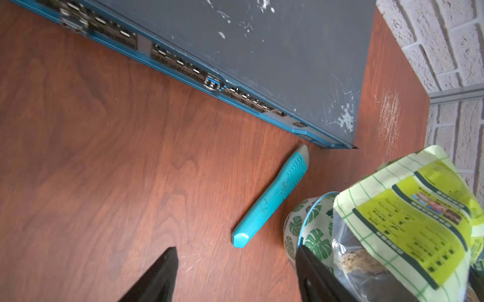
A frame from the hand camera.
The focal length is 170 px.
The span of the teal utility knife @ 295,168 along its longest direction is 15 centimetres.
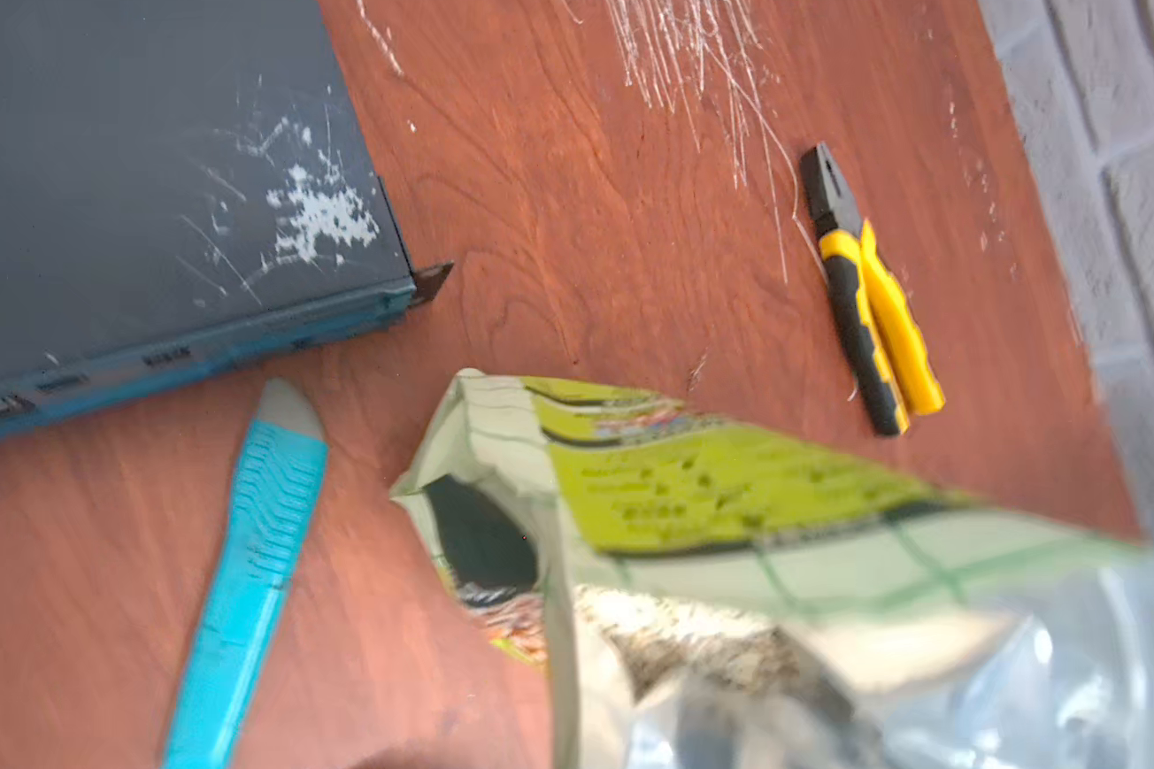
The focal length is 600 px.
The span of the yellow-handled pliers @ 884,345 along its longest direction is 17 centimetres.
